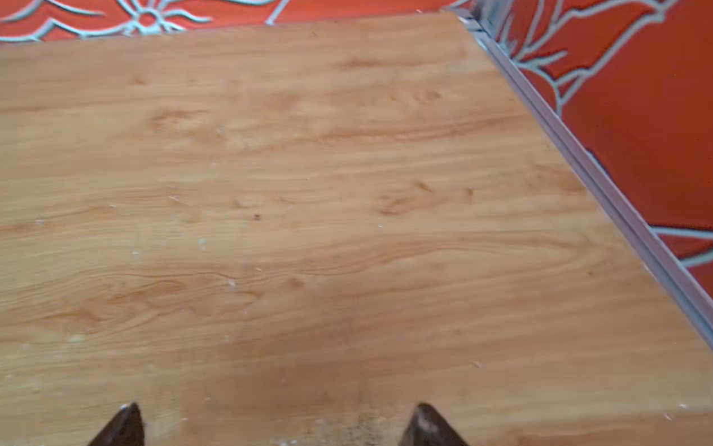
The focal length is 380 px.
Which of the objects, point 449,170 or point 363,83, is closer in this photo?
point 449,170

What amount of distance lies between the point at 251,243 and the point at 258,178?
0.062 m

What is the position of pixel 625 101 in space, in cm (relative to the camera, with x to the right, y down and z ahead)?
(25.4, -11.2, 43.1)

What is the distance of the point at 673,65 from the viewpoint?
1.276ft

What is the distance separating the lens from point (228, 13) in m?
0.466

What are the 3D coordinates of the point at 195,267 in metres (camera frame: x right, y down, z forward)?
(-0.120, 0.031, 0.266)

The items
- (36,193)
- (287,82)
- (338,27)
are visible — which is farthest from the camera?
(338,27)

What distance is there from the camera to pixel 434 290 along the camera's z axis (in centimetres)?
29.2

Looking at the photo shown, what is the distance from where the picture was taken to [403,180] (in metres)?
0.346

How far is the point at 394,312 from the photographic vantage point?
277mm

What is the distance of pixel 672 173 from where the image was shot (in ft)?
1.317

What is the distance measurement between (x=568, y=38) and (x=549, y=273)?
298 millimetres

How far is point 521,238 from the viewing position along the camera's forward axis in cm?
33.2

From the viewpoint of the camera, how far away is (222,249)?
0.278 meters

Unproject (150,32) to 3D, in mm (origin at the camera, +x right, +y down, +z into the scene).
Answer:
(-271, -236, 449)

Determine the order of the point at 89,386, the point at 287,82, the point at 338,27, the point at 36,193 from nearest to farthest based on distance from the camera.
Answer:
1. the point at 89,386
2. the point at 36,193
3. the point at 287,82
4. the point at 338,27

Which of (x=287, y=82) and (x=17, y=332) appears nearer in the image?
(x=17, y=332)

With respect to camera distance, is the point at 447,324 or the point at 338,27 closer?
the point at 447,324

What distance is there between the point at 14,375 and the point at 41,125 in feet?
0.759

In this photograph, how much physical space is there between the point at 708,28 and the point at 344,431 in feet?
1.329

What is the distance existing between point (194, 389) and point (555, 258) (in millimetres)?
276

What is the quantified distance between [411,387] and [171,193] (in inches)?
8.95

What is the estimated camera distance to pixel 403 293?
0.286m
